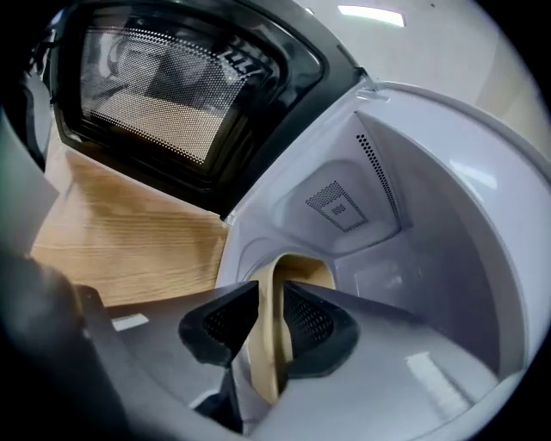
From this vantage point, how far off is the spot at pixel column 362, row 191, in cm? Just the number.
15.3

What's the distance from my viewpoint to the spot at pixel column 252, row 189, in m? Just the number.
0.149

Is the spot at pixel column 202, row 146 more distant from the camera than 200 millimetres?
no

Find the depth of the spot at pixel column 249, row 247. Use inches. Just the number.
6.3

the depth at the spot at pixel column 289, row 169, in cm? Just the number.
11.6

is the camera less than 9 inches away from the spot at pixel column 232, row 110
yes

